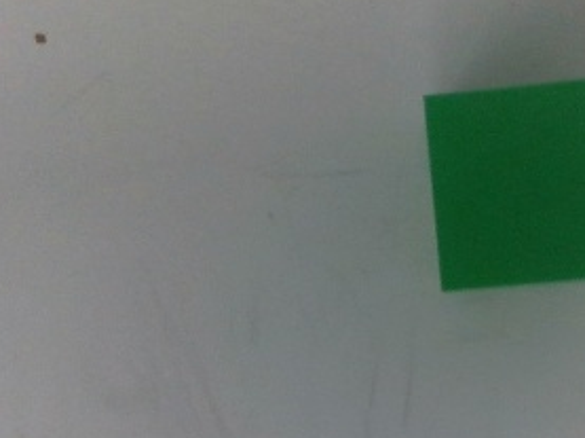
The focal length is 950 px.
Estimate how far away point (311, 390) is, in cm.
28.9
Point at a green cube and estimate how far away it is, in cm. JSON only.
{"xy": [524, 142], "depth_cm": 23.2}
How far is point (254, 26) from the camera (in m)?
0.282
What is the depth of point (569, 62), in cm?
27.6
